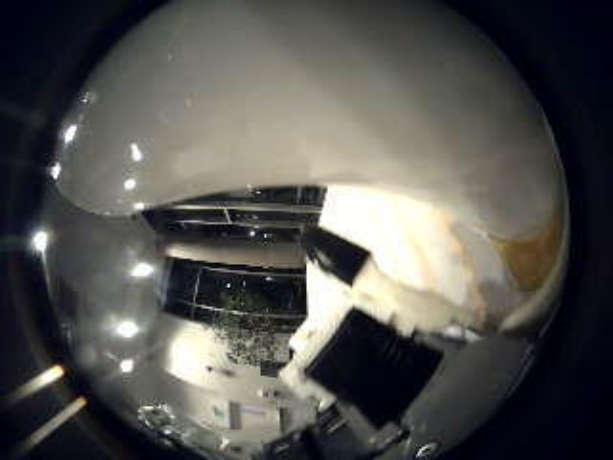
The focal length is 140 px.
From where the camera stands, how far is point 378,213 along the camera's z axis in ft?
1.09

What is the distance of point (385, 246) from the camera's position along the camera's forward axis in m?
0.29

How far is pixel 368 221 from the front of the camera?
0.38 m

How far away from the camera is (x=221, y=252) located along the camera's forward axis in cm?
268.4

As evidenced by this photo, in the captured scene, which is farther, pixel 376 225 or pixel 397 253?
pixel 376 225

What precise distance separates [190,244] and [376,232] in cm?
350.8

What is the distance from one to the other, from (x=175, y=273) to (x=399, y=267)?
4.91 metres

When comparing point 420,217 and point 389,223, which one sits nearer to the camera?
point 420,217

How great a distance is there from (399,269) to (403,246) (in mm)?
45

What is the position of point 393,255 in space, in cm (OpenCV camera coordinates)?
(18.0, 5.8, 26.1)

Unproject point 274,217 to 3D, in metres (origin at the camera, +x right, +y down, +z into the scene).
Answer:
(-0.594, -0.198, 2.898)

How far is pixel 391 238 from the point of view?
273mm

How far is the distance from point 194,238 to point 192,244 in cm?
14.3

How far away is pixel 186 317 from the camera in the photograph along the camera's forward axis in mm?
2510

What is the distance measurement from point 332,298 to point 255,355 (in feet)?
7.11

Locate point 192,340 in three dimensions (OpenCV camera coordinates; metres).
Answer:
(-2.498, 2.528, 2.131)

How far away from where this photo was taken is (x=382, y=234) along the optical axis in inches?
12.18

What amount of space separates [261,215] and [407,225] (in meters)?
2.83

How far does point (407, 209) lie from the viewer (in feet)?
0.76

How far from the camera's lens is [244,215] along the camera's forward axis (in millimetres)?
2820
